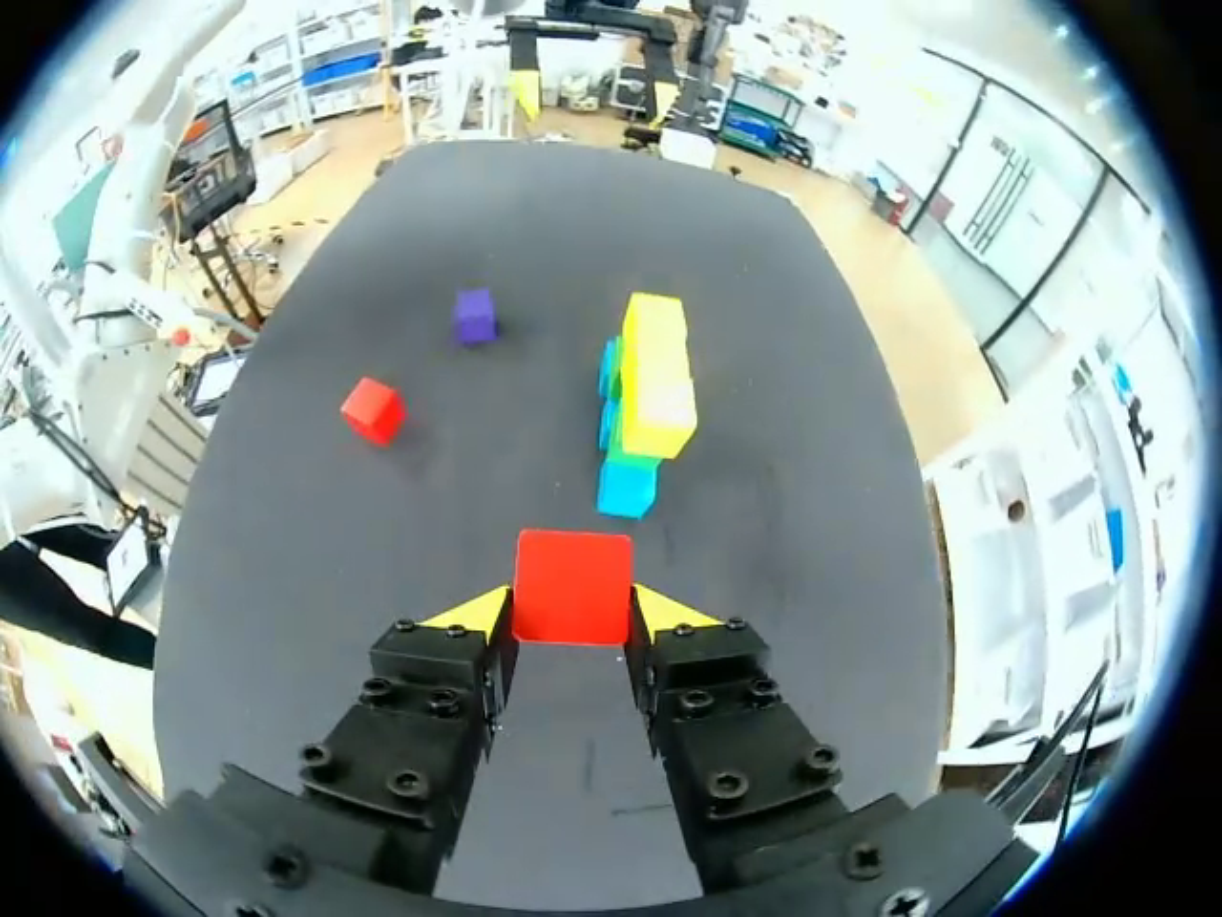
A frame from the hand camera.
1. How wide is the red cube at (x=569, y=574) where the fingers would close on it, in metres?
Somewhere near 0.030 metres.
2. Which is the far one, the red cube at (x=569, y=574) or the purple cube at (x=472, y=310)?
It would be the purple cube.
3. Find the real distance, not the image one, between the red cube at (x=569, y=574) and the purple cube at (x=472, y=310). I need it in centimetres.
I get 24.2 centimetres.
